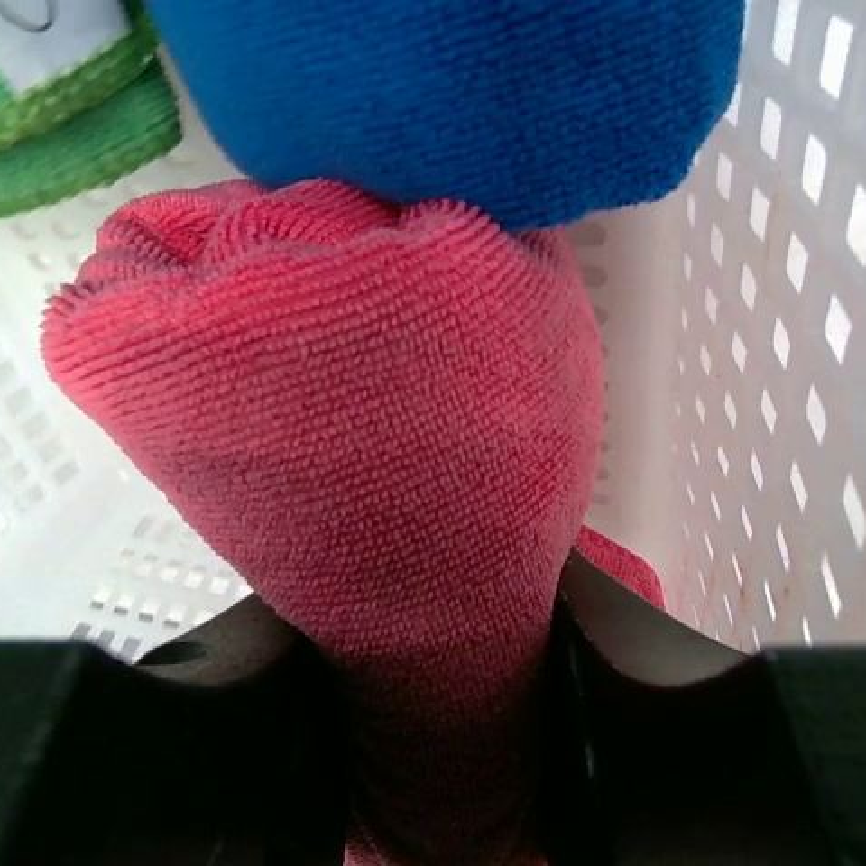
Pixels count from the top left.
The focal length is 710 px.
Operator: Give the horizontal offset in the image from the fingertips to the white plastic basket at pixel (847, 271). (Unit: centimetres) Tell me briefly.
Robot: Looks like 7.5 cm right.
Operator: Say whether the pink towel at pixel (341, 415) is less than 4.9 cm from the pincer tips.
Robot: No
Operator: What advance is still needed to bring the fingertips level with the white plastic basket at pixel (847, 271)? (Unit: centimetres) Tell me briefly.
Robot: Something like 2.5 cm.
